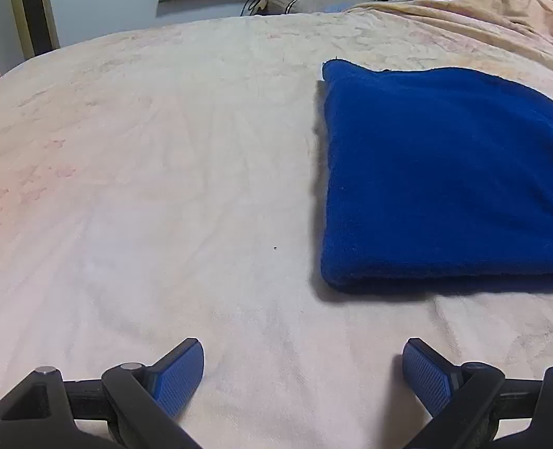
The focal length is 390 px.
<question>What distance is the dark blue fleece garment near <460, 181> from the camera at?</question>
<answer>Close to 20.2 cm.</answer>
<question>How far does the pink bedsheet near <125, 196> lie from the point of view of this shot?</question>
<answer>That's 25.5 cm.</answer>
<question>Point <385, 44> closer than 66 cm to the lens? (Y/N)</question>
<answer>Y</answer>
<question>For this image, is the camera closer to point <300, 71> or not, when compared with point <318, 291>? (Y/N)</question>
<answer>N</answer>
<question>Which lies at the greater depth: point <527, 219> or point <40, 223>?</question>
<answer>Point <40, 223> is deeper.</answer>
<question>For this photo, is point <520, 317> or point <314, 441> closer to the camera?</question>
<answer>Point <314, 441>, it seems.</answer>
